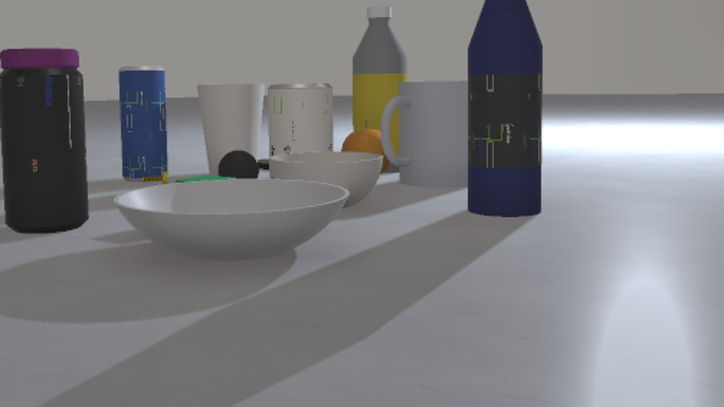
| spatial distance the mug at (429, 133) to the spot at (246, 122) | 229 mm. |
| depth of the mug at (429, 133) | 789 mm. |
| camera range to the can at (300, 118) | 824 mm. |
